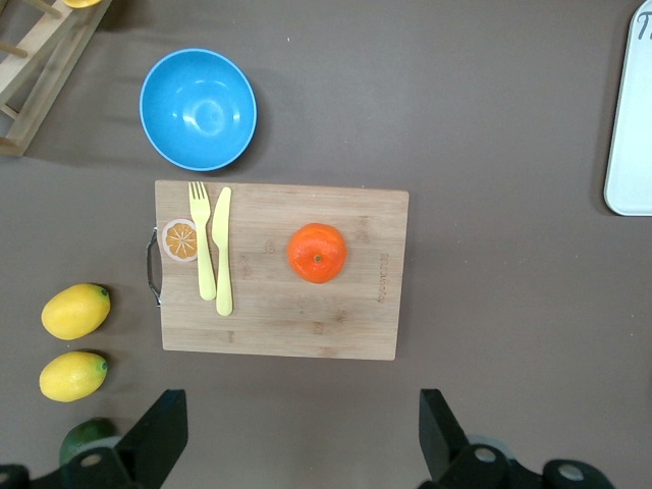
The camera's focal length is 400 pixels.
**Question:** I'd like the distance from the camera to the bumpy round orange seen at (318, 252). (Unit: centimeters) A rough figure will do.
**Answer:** The bumpy round orange seen at (318, 252) sits about 47 centimeters away.

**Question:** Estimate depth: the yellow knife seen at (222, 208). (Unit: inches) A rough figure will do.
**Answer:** Roughly 20 inches from the viewpoint.

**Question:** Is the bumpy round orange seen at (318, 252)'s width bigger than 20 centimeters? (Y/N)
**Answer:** N

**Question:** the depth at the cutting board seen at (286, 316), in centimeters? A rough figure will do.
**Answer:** It's roughly 55 centimeters from the lens.

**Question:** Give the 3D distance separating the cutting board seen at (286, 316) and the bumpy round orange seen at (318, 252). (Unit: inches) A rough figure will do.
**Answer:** About 5 inches.

